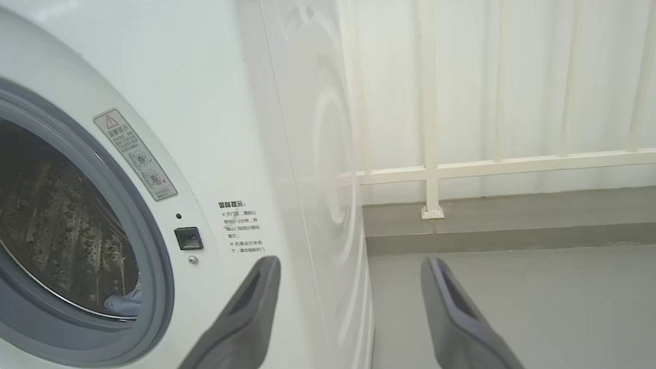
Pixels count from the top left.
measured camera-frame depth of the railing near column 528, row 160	38.7 inches.
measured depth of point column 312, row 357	12.6 inches.
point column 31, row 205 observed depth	21.3 inches.
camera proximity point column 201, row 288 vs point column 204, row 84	Point column 204, row 84.
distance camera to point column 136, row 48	9.6 inches.
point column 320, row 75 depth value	15.9 inches.
